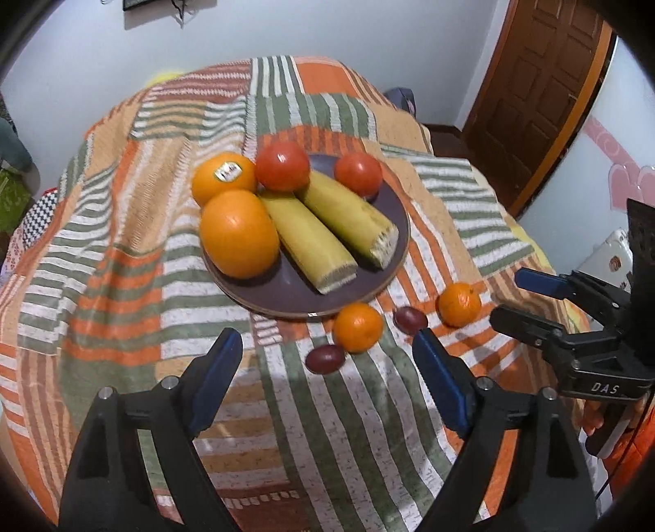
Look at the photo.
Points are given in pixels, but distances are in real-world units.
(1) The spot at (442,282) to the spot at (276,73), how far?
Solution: 506 mm
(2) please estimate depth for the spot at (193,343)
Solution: 157 mm
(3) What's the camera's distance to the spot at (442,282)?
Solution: 216 mm
